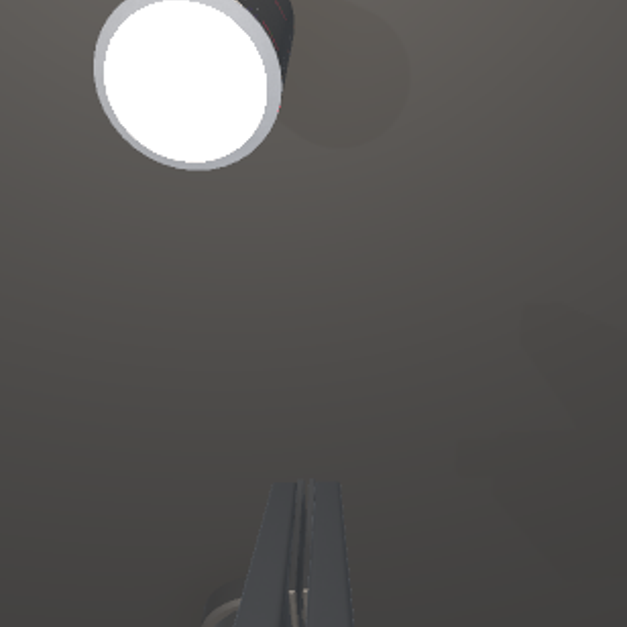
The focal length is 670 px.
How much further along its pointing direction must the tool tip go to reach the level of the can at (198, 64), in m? 0.095 metres
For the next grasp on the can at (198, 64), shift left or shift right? Left
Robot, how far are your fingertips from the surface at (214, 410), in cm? 28.8 centimetres
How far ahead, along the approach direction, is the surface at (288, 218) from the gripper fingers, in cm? 22.8 centimetres
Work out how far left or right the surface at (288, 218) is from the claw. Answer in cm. 2.4 centimetres left
